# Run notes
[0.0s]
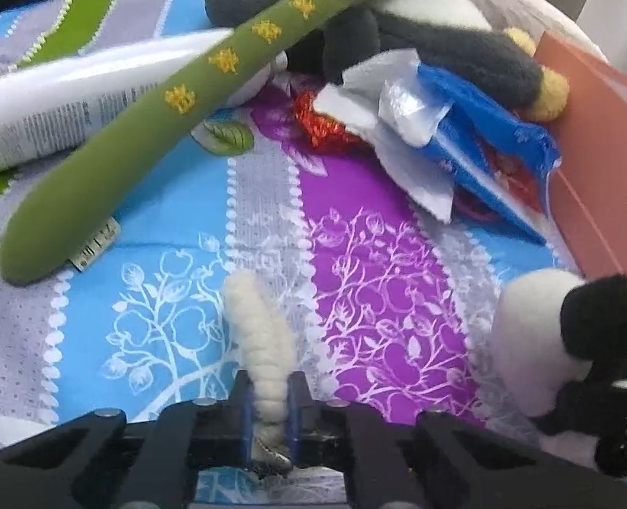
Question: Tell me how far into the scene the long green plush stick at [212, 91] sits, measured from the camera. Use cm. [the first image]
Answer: 22.4

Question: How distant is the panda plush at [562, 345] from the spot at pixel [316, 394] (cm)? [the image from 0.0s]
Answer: 9.7

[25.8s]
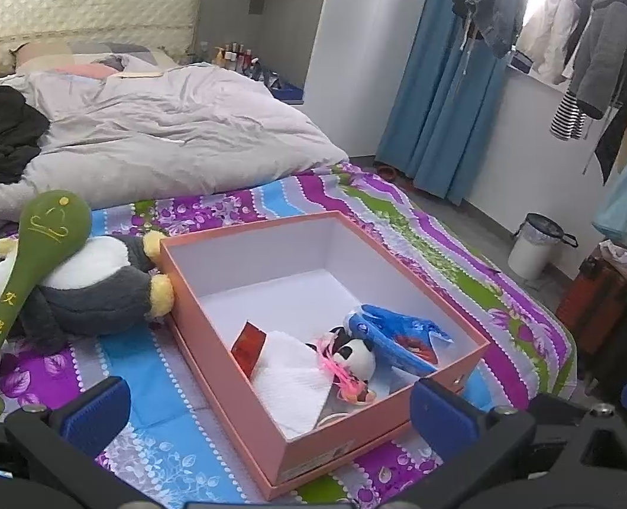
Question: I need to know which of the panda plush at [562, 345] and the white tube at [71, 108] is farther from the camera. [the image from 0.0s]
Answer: white tube

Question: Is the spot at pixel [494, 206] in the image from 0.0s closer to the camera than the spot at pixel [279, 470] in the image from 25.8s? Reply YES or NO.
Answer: YES

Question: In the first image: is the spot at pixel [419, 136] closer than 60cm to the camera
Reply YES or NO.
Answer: YES

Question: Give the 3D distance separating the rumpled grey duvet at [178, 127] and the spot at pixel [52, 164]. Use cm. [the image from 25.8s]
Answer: 38.9

